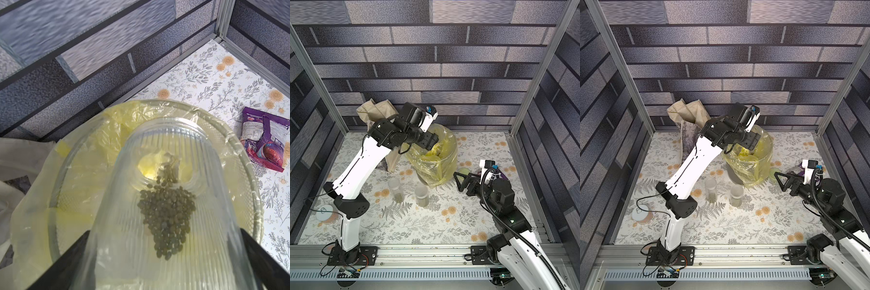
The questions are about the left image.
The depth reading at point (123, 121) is 212 millimeters.
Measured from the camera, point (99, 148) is 215 millimeters away.
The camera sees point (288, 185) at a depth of 387 millimeters.
